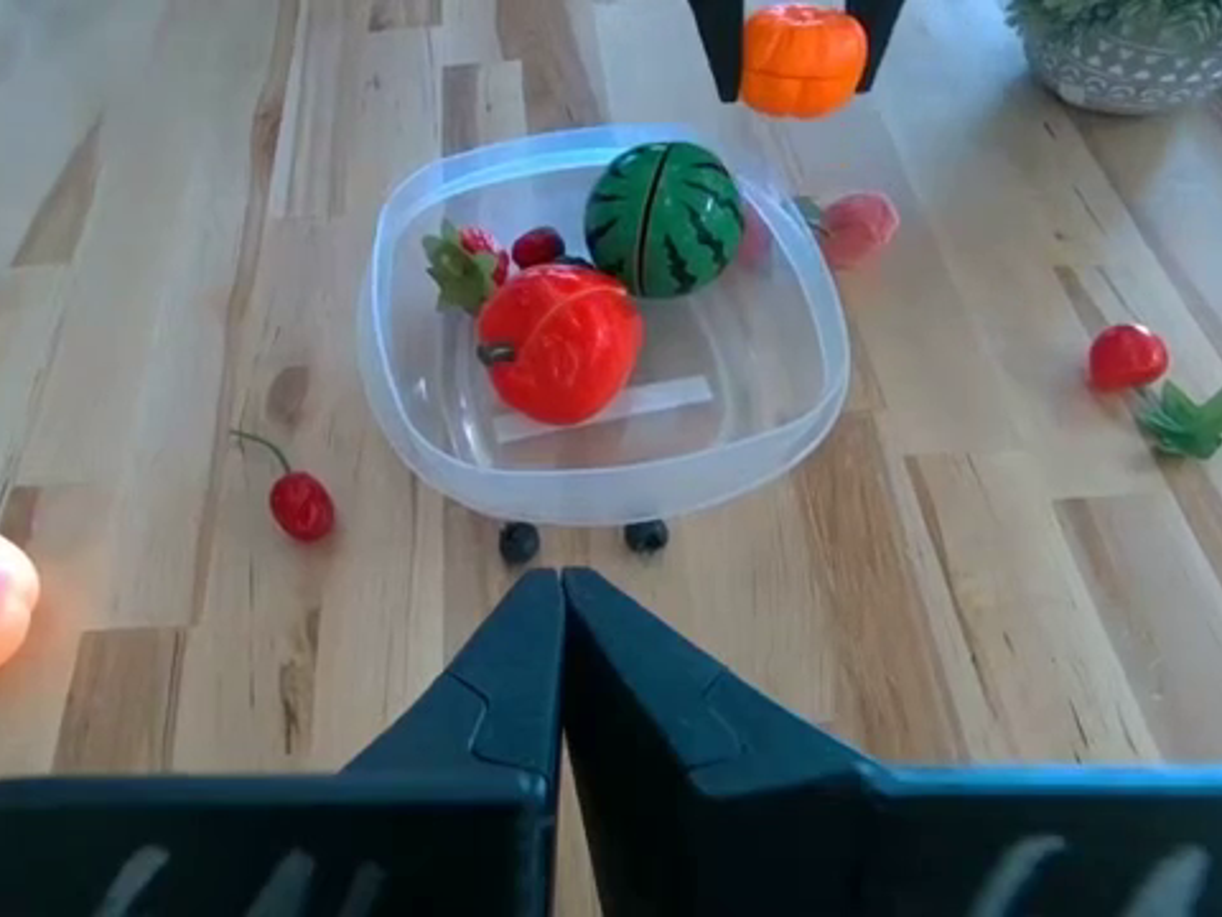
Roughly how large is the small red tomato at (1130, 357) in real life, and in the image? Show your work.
Real span ≈ 2.5 cm
Edges: (1130, 324), (1130, 388)
Span in pixels = 388 - 324 = 64 px
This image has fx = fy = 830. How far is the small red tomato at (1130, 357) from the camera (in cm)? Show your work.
Distance from the camera = focal length · real span / span in pixels = 830 · 2.5 / 64 = 32.4 cm
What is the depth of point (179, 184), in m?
0.431
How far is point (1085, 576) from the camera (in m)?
0.284
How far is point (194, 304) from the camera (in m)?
0.383
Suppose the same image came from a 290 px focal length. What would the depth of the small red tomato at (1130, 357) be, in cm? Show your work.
Distance from the camera = focal length · real span / span in pixels = 290 · 2.5 / 64 = 11.3 cm
